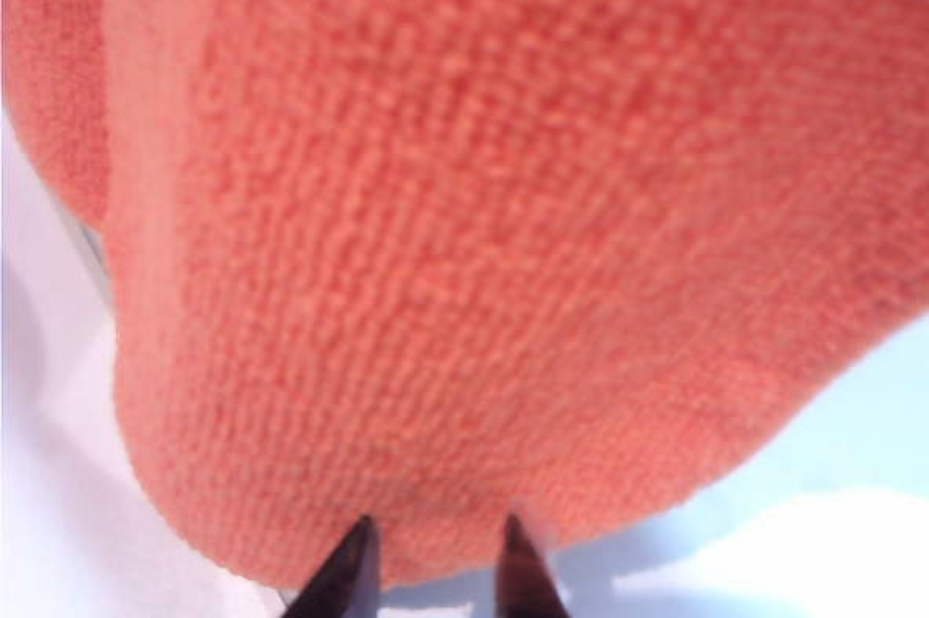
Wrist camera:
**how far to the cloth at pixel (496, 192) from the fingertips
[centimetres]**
5.7 centimetres.

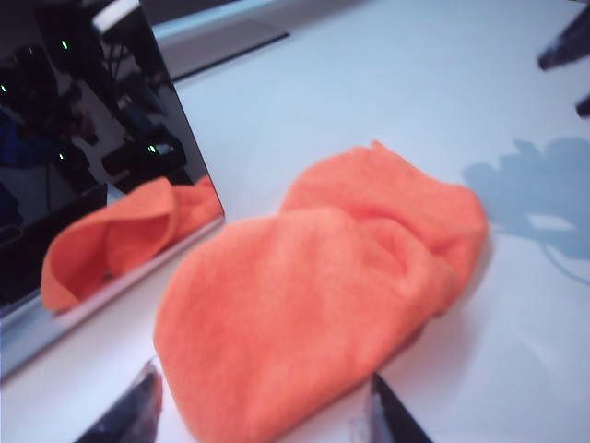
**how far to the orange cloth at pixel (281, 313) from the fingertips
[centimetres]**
13.7 centimetres.

